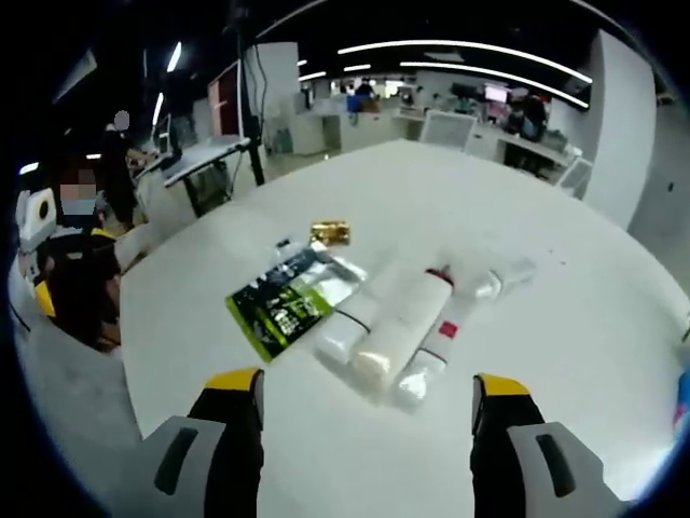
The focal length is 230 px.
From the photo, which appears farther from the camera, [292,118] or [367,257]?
[292,118]

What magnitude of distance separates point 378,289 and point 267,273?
15.6 centimetres

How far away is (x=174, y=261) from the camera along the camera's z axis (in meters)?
0.335

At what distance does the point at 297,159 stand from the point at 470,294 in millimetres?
3611

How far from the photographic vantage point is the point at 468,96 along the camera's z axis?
347.8 centimetres

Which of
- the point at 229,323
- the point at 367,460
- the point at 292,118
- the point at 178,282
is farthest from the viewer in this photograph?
the point at 292,118

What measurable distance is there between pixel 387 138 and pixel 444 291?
254.1 centimetres

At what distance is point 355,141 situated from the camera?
254.4cm

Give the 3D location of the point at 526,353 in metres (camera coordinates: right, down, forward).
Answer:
(0.185, 0.093, 0.188)

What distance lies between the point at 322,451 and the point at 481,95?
5.661 meters

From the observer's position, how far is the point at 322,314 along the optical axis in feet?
0.793

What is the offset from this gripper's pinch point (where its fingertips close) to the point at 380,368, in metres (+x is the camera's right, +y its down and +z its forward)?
(0.006, 0.023, 0.039)

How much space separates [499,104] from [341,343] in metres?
5.556

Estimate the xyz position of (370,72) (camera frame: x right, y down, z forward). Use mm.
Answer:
(261, -4369, 3674)

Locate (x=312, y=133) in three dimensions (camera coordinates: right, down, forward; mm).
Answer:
(-723, -2112, 3046)

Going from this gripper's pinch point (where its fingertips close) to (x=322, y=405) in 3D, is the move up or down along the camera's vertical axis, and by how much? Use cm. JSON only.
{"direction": "down", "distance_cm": 6.4}

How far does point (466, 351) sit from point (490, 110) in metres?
5.475

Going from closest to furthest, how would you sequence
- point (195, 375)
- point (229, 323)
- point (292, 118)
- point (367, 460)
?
point (367, 460), point (195, 375), point (229, 323), point (292, 118)

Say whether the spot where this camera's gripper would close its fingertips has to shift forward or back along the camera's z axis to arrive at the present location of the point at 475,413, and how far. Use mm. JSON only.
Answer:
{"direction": "back", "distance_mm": 50}

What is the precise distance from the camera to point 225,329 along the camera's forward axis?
0.230 metres

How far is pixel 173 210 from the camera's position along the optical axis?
3.956 feet

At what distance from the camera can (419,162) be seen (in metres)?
0.662

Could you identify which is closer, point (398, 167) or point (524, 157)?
point (398, 167)

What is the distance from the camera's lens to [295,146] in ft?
10.493

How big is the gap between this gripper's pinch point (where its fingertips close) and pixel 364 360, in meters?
0.052

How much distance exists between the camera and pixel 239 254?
1.102 feet

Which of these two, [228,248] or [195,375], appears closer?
[195,375]
